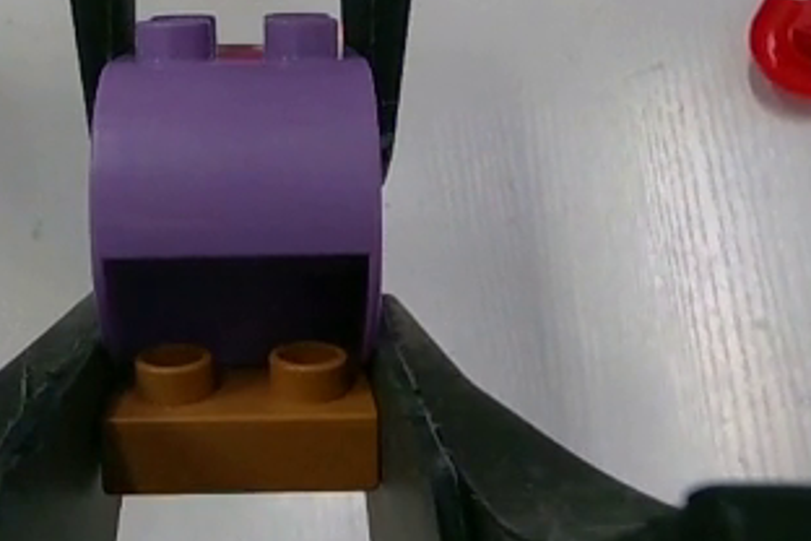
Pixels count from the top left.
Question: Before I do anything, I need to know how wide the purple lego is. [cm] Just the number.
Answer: 3.1

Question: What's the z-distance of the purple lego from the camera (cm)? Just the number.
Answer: 11.0

